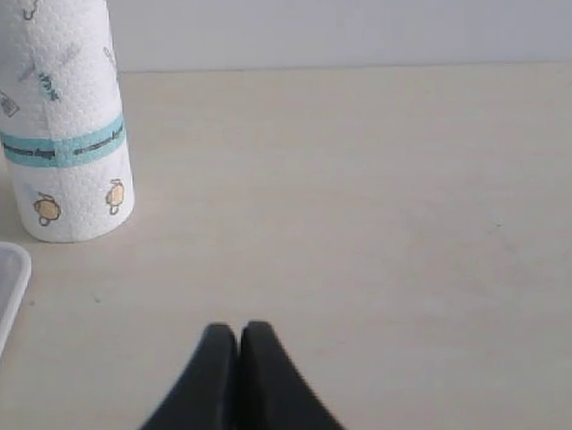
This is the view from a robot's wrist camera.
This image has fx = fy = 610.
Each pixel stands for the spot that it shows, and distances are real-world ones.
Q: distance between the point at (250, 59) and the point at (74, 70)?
Close to 315 mm.
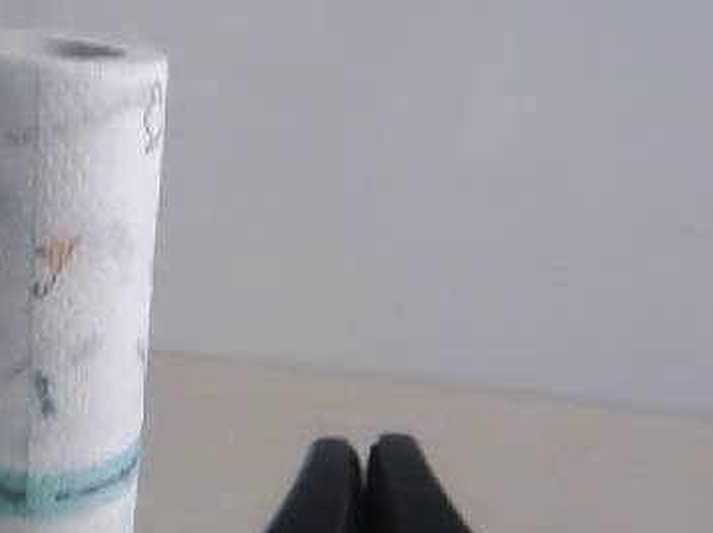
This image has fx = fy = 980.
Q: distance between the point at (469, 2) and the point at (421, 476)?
Close to 545 mm.
